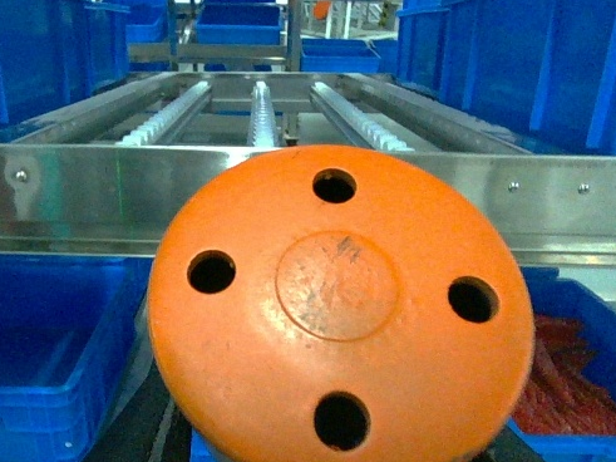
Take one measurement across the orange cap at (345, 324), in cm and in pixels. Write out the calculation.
Actual size ≈ 5.1 cm
Edges: (165, 234), (510, 407)
Size in pixels = √((510 - 165)² + (407 - 234)²) = 386 px
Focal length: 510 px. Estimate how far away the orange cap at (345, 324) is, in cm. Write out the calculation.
Depth = focal length · actual size / size in pixels = 510 · 5.1 / 386 = 6.7 cm
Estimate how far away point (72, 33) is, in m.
0.765
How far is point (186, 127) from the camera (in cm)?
78.9
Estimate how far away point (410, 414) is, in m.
0.063
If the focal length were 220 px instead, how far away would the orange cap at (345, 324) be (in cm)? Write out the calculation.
Depth = focal length · actual size / size in pixels = 220 · 5.1 / 386 = 2.9 cm
